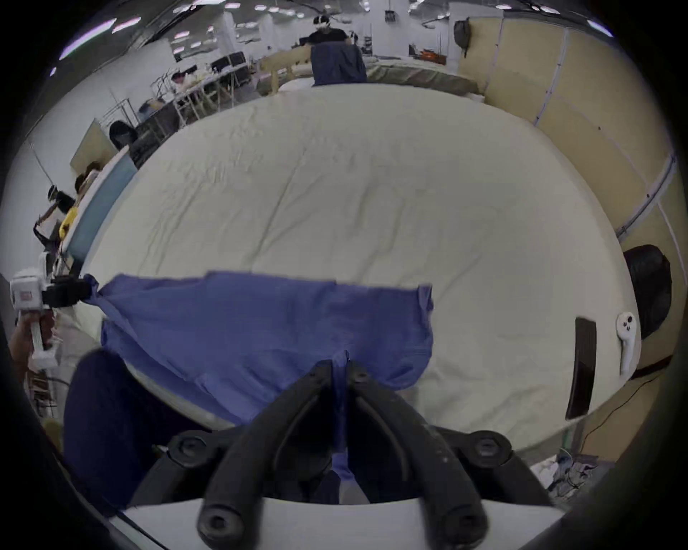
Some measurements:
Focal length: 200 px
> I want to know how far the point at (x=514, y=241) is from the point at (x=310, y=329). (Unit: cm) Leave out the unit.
31.4
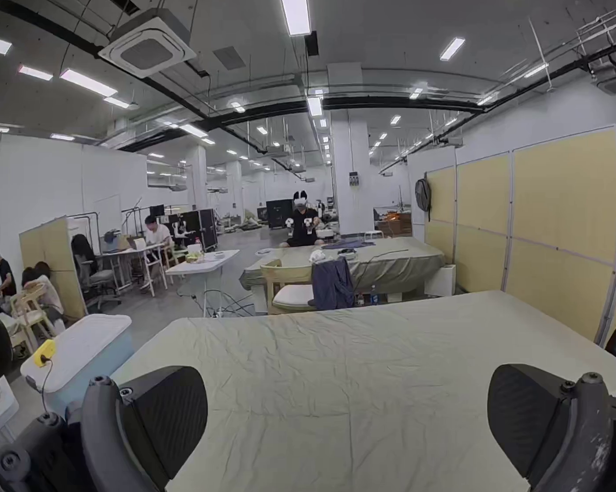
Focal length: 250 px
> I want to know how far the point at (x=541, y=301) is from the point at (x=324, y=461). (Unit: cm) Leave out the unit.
160.6
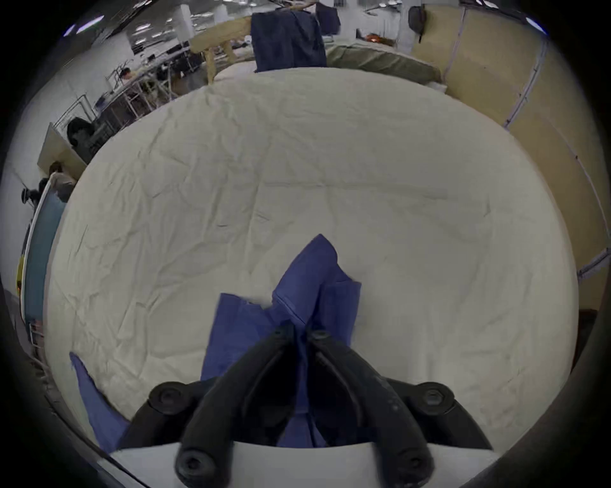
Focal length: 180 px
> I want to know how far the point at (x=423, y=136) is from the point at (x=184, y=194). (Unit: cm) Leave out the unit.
35.5
